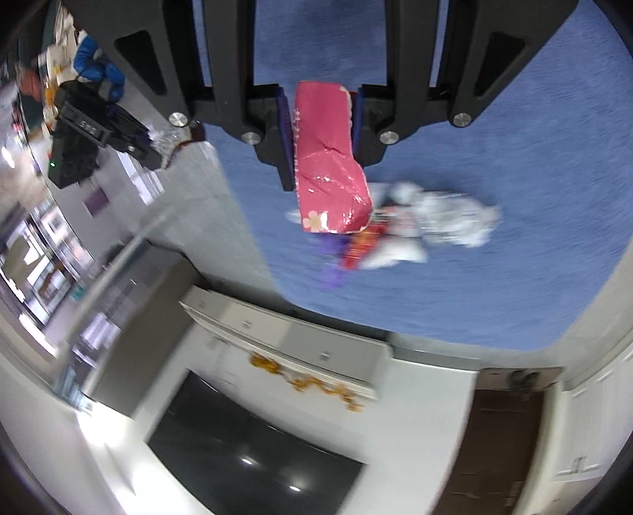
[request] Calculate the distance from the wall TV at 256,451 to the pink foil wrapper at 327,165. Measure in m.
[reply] 1.69
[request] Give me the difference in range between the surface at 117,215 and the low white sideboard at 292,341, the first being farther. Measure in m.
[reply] 1.20
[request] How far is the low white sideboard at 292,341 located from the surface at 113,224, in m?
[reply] 3.62
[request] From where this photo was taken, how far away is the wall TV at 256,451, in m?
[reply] 1.09
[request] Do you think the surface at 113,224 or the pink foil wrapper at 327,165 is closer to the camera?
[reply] pink foil wrapper at 327,165
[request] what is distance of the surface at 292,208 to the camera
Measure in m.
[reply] 0.33
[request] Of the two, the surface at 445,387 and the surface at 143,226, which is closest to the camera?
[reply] surface at 445,387
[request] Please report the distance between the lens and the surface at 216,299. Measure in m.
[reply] 1.90
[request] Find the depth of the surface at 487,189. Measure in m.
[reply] 0.19
